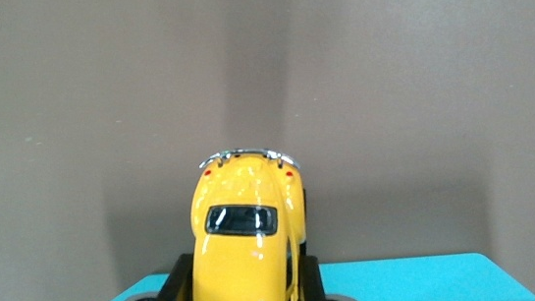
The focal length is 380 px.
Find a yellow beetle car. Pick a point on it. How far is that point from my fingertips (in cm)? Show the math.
Where the fingertips would meet: pixel (250, 277), depth: about 16.4 cm
Yellow beetle car: pixel (247, 218), depth: about 13.5 cm
Ahead = object depth - fingertip depth = 13.5 - 16.4 = -2.9 cm
Right of the fingertips: about 0.1 cm
Down from the fingertips: about -3.2 cm
Straight-line distance = sqrt(ahead^2 + right^2 + down^2) = sqrt((-2.9)^2 + 0.1^2 + (-3.2)^2) = 4.3 cm
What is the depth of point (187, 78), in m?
0.30
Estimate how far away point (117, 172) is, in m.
0.32
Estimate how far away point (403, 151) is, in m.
0.29
